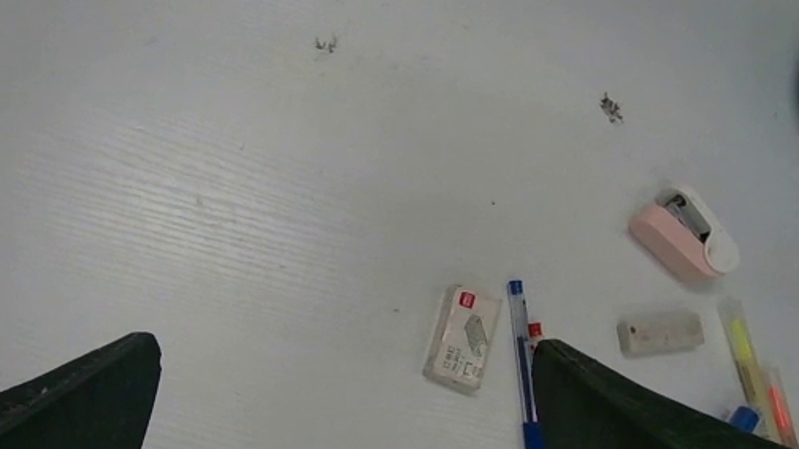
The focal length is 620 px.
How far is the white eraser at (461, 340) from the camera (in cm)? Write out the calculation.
Physical span ≈ 5.7 cm
Edges: (449, 386), (476, 290)
Span in the image = √((476 - 449)² + (386 - 290)²) = 100 px
Depth = focal length × physical span / span in the image = 620 × 5.7 / 100 = 35.3 cm
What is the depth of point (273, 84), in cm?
37.3
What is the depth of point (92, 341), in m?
0.321
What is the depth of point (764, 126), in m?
0.450
